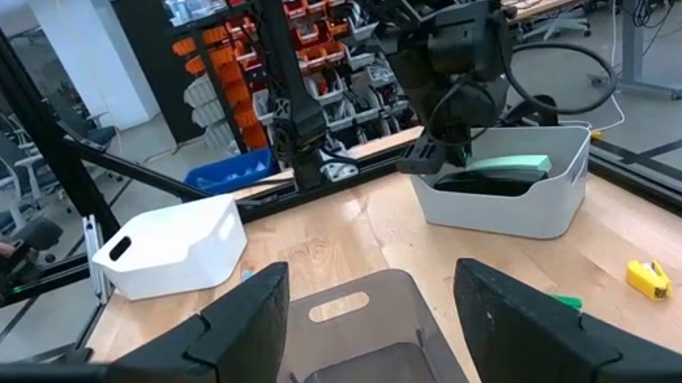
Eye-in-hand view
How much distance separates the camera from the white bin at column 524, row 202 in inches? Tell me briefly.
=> Its depth is about 18.6 inches.
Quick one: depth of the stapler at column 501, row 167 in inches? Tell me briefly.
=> It's roughly 21.6 inches from the lens.
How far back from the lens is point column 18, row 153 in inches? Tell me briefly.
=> 137.3 inches.
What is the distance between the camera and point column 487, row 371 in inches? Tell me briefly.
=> Close to 3.5 inches.
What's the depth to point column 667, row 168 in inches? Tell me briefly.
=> The camera is 80.3 inches from point column 667, row 168.
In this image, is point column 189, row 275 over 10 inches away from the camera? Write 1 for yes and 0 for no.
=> 1
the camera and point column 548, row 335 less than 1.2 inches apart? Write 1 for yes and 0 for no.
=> 0
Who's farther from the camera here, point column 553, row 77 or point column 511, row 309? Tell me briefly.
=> Point column 553, row 77 is more distant.
